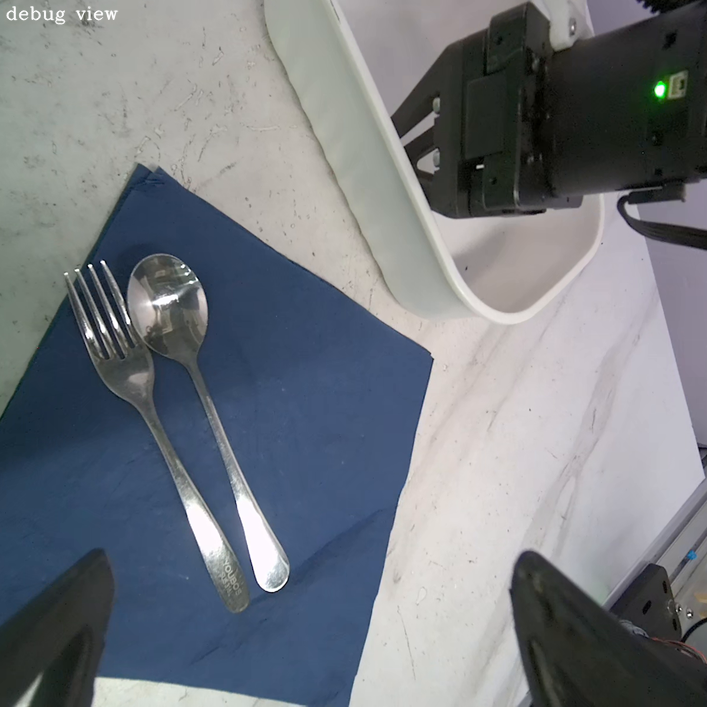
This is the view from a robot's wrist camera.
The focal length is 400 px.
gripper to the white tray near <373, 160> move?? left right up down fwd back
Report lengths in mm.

right 32 mm; up 77 mm; forward 162 mm

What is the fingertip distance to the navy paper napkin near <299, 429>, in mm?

126 mm

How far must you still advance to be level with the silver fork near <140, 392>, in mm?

95 mm

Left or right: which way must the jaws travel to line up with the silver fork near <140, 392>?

left

